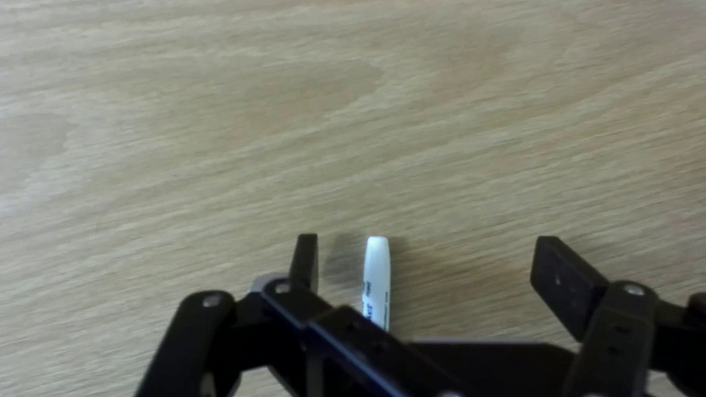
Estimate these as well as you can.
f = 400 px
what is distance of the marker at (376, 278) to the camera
about 168 mm
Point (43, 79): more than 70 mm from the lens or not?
yes
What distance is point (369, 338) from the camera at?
about 88 mm
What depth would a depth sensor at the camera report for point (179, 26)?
about 166 mm
